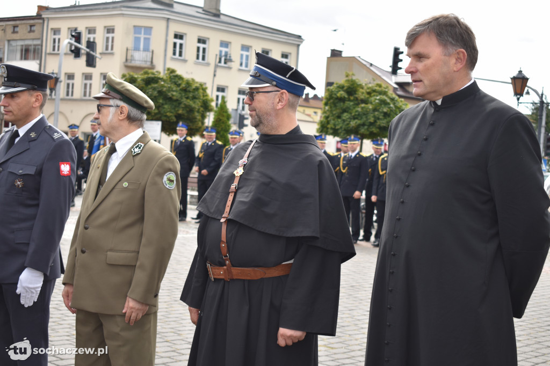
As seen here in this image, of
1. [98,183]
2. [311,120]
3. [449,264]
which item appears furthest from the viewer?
[311,120]

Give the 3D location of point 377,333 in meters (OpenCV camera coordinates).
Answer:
(0.51, 0.75, 3.07)

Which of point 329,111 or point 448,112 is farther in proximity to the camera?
point 329,111

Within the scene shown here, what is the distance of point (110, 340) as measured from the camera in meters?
3.69

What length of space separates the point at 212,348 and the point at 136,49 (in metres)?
46.1

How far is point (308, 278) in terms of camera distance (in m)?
3.14

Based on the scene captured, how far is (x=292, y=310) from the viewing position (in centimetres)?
310

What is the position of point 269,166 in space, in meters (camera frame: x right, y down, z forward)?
(-0.03, -0.09, 3.36)

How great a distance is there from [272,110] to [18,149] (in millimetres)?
1839

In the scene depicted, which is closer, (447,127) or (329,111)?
(447,127)

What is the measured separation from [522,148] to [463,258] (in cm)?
56

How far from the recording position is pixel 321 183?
3.29 meters

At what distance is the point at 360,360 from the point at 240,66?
4755cm

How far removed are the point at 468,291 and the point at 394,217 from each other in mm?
513

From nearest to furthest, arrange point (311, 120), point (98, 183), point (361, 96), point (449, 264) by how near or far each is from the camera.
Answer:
point (449, 264) → point (98, 183) → point (361, 96) → point (311, 120)

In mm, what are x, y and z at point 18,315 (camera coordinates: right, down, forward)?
(-1631, 845, 3922)

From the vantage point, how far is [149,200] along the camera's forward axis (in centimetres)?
372

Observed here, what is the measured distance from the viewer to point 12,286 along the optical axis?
12.9 ft

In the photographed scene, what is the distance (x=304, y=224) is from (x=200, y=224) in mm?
685

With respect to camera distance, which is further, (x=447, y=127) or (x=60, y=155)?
(x=60, y=155)

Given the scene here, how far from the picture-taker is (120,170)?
12.6 ft

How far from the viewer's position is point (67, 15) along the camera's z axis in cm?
4791

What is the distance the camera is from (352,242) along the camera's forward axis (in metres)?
3.29
